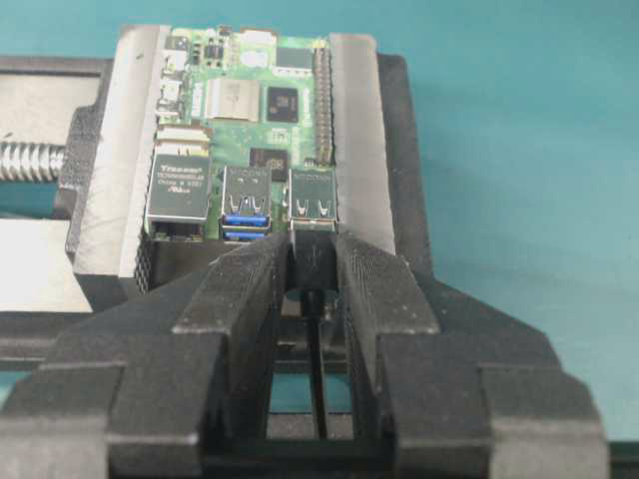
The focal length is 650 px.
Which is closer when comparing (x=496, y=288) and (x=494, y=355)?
(x=494, y=355)

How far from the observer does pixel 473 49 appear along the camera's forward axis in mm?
304

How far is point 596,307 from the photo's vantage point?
0.236m

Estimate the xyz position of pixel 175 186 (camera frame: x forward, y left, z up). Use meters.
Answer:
(0.168, 0.036, 0.016)

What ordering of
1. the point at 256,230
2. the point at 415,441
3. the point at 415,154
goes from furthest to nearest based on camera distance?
the point at 415,154, the point at 256,230, the point at 415,441

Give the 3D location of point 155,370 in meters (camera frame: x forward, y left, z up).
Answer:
(0.079, 0.020, -0.015)

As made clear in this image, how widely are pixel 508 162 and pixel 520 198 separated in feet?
0.060

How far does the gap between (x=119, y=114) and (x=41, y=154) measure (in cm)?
2.8

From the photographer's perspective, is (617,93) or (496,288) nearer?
(496,288)

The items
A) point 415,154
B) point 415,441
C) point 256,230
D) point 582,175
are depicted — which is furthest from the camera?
point 582,175

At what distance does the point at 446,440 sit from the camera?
69mm

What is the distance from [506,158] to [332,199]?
121 mm

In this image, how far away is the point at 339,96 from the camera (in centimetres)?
20.5

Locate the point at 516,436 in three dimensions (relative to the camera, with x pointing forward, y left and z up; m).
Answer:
(0.069, -0.021, -0.020)

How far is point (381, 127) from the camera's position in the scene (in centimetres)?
20.1

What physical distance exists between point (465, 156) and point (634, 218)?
71mm

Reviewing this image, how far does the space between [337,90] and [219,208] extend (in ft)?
0.195

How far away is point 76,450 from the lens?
0.068 meters

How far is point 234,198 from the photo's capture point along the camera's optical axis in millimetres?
167

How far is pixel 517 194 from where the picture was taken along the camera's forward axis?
0.261 metres

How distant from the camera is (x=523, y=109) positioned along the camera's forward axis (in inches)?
11.24

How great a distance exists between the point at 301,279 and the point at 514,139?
0.150 meters
